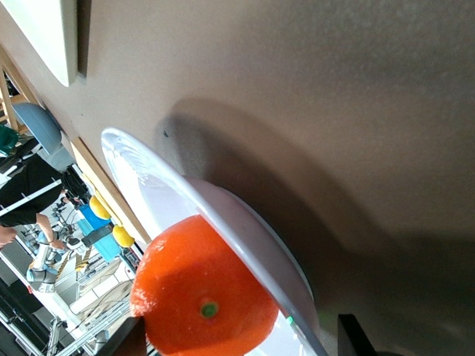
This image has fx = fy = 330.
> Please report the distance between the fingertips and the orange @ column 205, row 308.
31mm
